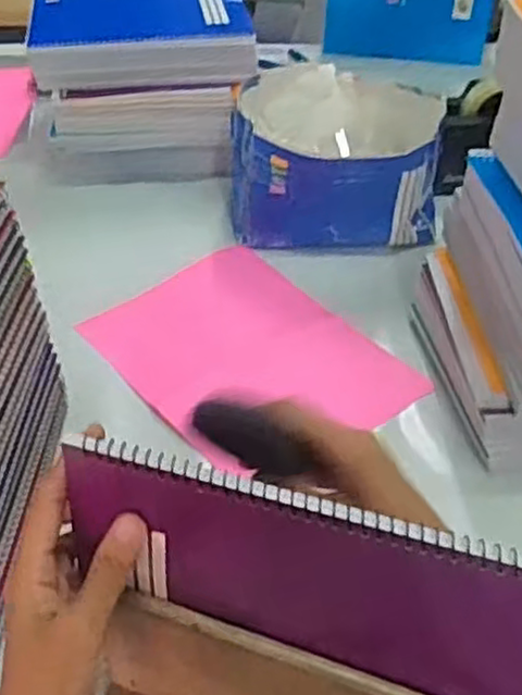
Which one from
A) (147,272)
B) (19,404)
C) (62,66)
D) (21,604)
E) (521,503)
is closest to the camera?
(21,604)

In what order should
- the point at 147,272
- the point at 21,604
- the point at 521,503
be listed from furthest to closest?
the point at 147,272 → the point at 521,503 → the point at 21,604

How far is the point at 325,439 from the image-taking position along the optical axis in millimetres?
427

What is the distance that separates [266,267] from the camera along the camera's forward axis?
0.79 meters

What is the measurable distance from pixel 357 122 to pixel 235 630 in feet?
2.23

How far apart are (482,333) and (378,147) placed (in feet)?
1.15

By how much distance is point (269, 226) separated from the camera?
2.623ft

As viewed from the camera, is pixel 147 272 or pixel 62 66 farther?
pixel 147 272

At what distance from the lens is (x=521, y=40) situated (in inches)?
21.94

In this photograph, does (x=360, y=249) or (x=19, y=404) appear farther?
(x=360, y=249)

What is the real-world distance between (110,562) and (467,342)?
387 millimetres

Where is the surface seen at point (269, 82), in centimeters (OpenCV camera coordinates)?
(0.9, -29.3, 85.6)

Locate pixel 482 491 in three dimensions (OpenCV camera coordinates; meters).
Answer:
(0.173, 0.113, 0.599)

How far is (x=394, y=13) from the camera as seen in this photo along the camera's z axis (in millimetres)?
1143

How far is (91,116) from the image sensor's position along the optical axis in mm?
860

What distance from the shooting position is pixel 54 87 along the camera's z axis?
0.83 meters

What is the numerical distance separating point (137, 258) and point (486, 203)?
45.7 centimetres

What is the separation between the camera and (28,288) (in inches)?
21.68

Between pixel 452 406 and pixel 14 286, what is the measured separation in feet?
1.23

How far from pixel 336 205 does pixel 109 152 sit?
0.943 feet

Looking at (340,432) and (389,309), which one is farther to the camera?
(389,309)

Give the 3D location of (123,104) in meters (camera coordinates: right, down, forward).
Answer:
(-0.154, -0.271, 0.861)

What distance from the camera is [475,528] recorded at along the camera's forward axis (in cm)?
58.0
